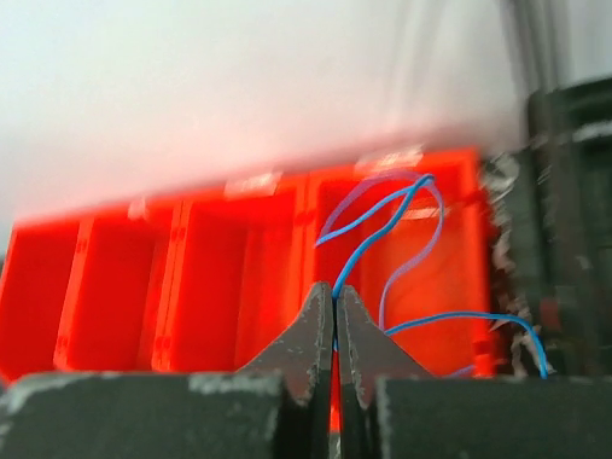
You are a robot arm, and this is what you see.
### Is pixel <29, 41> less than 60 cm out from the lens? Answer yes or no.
yes

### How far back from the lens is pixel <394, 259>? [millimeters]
377 mm

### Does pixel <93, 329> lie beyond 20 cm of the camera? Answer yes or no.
yes

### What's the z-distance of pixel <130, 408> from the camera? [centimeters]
3.4 cm

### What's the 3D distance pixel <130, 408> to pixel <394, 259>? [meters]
0.353 m

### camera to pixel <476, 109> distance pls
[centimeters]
30.6 cm

